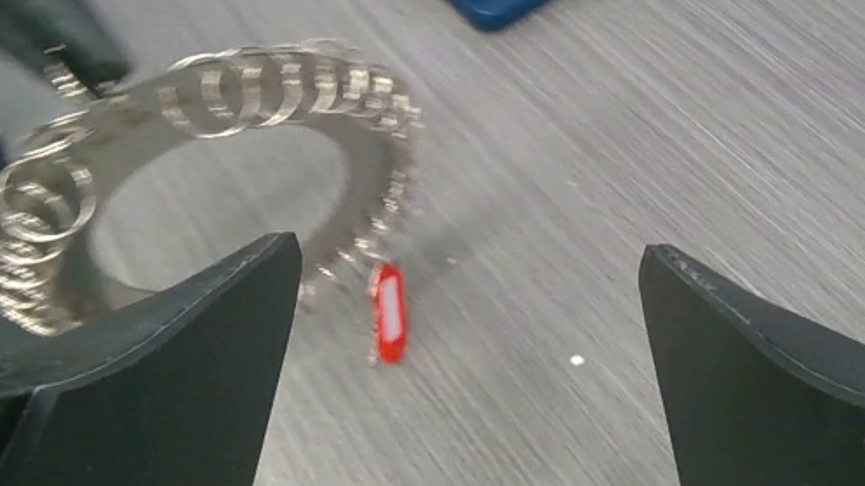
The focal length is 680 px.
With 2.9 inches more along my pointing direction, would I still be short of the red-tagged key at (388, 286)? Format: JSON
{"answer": true}
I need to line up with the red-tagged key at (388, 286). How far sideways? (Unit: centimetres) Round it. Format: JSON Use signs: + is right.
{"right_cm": -4}
